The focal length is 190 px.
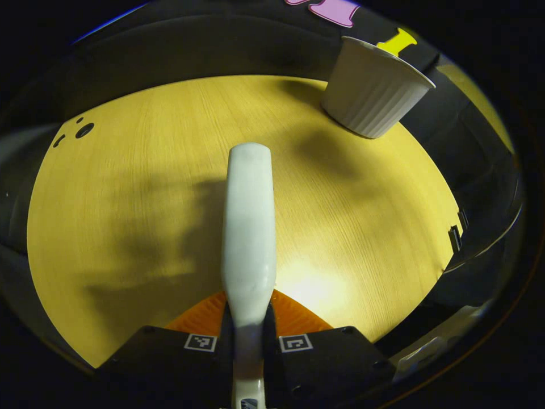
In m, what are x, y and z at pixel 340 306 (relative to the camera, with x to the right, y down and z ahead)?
(0.095, 0.149, 0.191)

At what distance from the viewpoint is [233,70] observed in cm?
30.9

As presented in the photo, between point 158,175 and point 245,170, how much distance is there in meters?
0.160

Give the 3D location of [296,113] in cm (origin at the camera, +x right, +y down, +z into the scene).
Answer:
(5.3, -20.2, 31.4)

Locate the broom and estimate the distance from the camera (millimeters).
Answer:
[249, 227], 110 millimeters

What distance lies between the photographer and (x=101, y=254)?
148mm

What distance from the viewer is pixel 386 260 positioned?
0.762 ft

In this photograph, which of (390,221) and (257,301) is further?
(390,221)

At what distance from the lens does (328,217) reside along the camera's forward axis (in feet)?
0.773

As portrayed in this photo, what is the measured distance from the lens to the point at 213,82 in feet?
1.014

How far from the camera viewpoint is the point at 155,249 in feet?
0.567

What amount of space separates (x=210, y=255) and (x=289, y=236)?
0.096 metres

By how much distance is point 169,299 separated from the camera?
0.503 ft

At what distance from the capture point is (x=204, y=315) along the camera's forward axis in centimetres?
8.7

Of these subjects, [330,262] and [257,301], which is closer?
[257,301]

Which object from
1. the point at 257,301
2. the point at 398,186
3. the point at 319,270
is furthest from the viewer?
the point at 398,186

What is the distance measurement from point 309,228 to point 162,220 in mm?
183

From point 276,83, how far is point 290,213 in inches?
14.32
